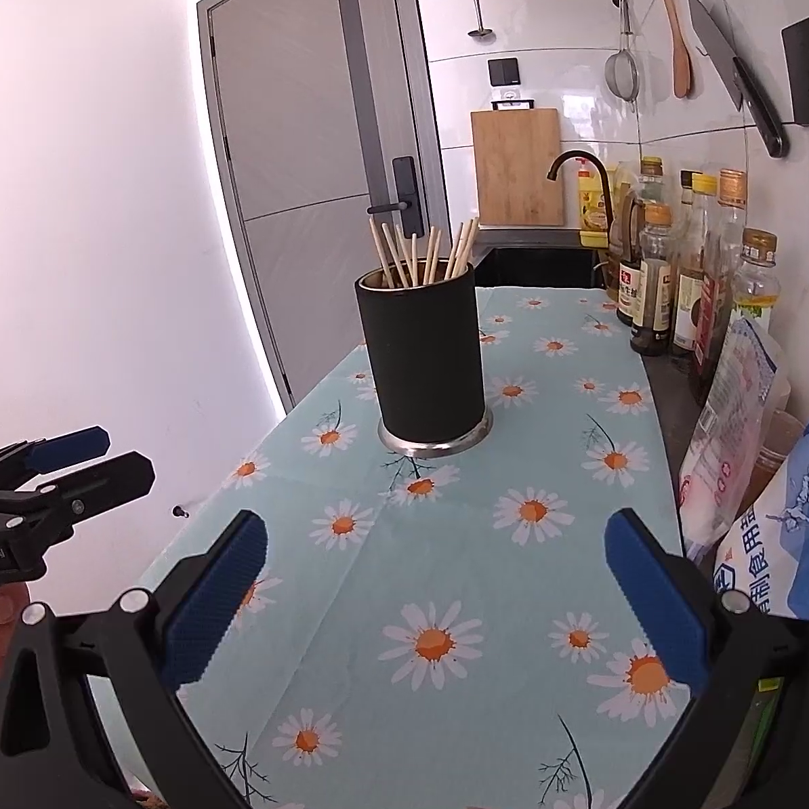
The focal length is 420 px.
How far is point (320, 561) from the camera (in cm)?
29.8
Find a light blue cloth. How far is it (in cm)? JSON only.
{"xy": [420, 639], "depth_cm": 23.4}
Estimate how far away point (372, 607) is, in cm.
25.9
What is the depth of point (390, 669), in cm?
21.7
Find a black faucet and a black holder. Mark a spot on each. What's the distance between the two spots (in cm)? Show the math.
Black faucet: pixel (574, 154), depth ≈ 84.8 cm
Black holder: pixel (420, 330), depth ≈ 33.5 cm
Offset in the image plane ≈ 64.9 cm
Depth offset = 84.8 - 33.5 = 51.3 cm
Distance = sqrt(offset in the image plane^2 + depth offset^2) = sqrt(64.9^2 + 51.3^2) = 82.7 cm
